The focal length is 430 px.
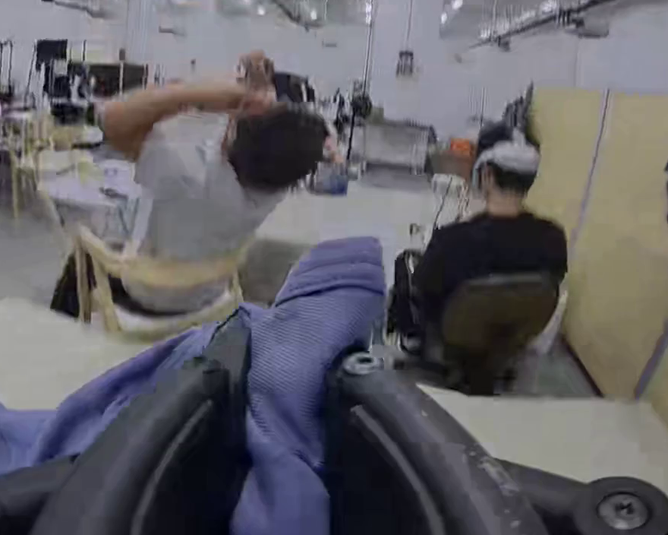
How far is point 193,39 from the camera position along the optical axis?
279.75 inches

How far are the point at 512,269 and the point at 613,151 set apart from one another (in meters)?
1.246

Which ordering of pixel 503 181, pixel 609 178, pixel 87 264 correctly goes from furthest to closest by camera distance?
pixel 609 178 → pixel 87 264 → pixel 503 181

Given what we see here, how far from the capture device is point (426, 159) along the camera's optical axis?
20.764 feet

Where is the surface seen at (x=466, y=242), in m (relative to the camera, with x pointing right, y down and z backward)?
(0.395, -0.064, -1.259)

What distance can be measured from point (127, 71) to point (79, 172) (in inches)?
205.85

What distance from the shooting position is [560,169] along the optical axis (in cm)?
242.7

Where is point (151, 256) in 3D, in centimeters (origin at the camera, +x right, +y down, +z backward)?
(-50.4, -1.4, -113.6)

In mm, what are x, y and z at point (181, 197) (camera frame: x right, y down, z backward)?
(-373, -160, -1005)

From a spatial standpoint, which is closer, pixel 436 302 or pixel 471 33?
pixel 436 302

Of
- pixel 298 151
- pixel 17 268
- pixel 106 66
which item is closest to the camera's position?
pixel 298 151

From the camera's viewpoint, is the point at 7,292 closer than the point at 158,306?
No

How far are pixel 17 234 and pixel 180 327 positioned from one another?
216.1 centimetres

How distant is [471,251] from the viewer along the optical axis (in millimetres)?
1245

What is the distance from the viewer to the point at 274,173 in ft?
3.263

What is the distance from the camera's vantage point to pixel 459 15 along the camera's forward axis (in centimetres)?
670.4

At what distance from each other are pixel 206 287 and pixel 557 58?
27.781ft

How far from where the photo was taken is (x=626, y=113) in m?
1.745

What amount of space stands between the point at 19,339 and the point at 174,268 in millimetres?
505

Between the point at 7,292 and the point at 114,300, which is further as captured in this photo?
the point at 7,292

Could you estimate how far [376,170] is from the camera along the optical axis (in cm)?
623.0

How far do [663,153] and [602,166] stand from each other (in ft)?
1.692

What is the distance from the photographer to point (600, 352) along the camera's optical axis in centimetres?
181.5
